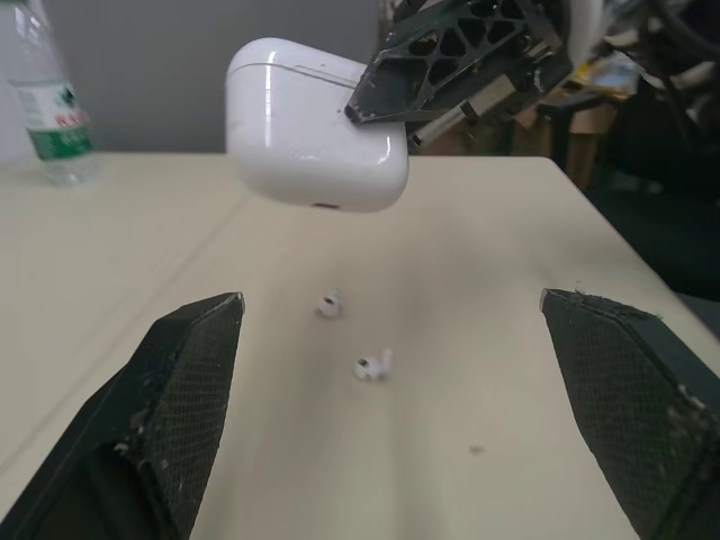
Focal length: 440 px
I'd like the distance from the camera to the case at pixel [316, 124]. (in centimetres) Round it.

Close to 13 centimetres.

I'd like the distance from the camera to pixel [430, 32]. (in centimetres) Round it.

Close to 13 centimetres.

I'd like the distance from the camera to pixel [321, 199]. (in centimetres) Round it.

Close to 13 centimetres.

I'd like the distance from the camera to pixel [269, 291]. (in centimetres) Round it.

Close to 35 centimetres.

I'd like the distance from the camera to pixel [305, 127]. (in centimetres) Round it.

Close to 12 centimetres.

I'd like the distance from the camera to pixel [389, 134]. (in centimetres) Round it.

Close to 13 centimetres.

